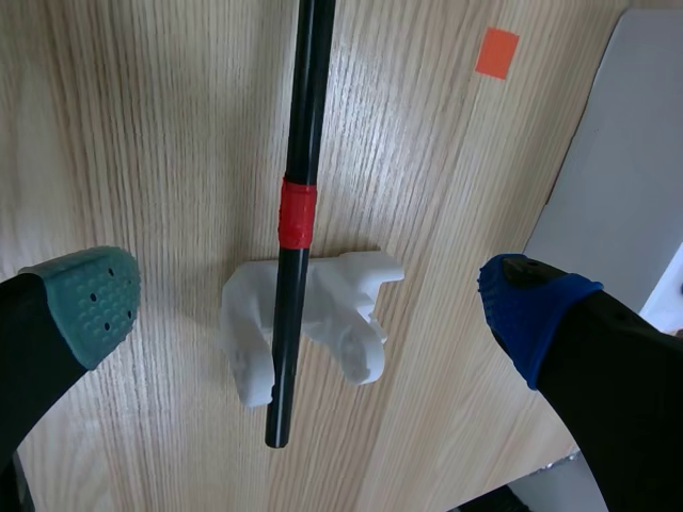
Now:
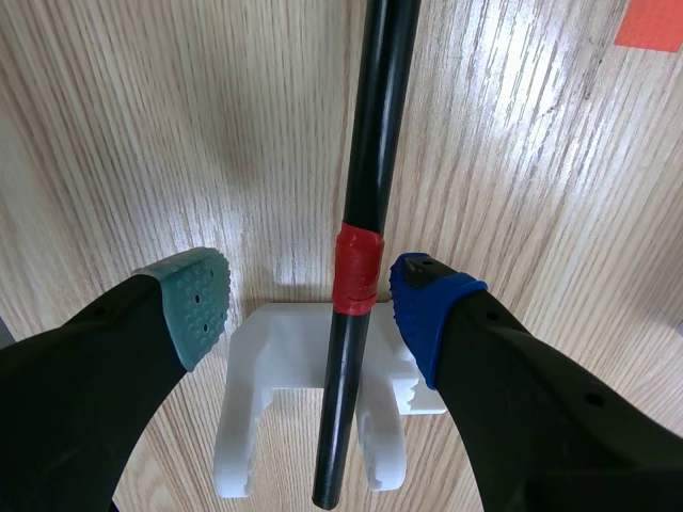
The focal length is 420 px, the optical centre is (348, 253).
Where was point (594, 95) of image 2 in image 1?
[467, 101]
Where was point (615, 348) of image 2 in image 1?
hidden
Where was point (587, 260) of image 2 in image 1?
[465, 217]
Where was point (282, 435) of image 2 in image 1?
[238, 406]
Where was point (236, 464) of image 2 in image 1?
[264, 373]
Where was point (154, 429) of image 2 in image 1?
[112, 419]
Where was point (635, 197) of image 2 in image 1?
[489, 170]
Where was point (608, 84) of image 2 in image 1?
[473, 94]
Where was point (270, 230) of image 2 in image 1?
[255, 196]
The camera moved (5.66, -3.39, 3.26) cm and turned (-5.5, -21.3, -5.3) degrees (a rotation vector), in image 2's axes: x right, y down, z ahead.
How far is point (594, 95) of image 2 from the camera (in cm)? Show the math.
In image 1: (467, 101)
Lens distortion: small
Without the rotation = (467, 101) rotated by (5.5, 21.3, 5.3) degrees = (698, 37)
Parallax in x = 698 - 594 = 104 px
Pixels from centre = 698 - 348 = 350 px
Depth = (focal length * move right - pixels from centre * move ahead) / parallax = (420 * 5.66 - 350 * 3.26) / 104 = (2377.2 - 1141) / 104 = 1236.2 / 104 = 11.9 cm
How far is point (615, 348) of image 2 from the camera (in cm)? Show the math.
In image 1: hidden, so can't triangulate
Depth ≈ 19.1 cm
